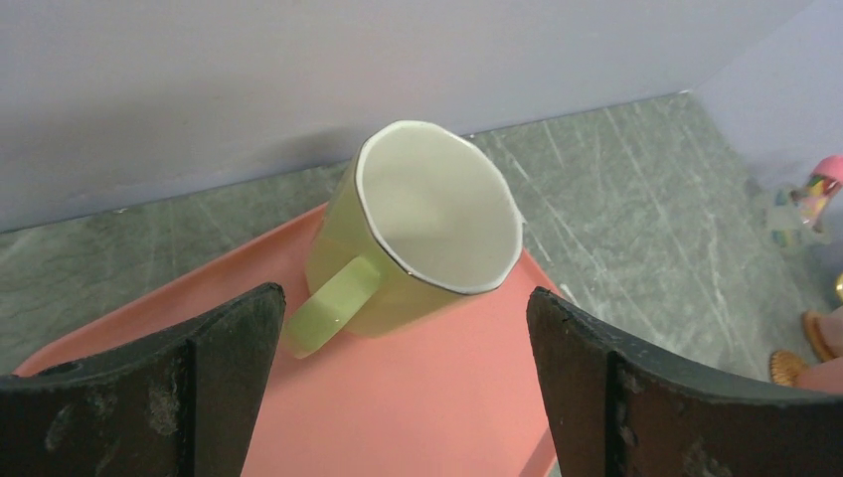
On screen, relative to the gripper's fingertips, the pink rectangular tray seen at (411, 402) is lower.
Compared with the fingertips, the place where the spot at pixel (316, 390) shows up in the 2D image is lower.
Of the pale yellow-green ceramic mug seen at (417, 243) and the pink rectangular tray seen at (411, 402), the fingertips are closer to the pale yellow-green ceramic mug.
